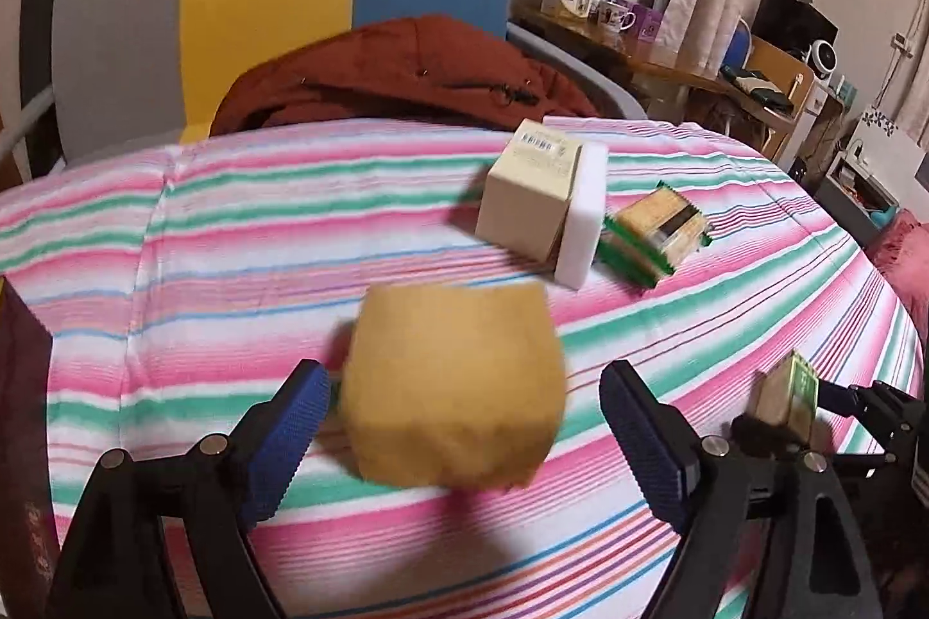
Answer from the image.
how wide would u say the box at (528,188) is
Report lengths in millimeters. 50 millimeters
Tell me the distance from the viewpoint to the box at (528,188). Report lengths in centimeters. 22.6 centimeters
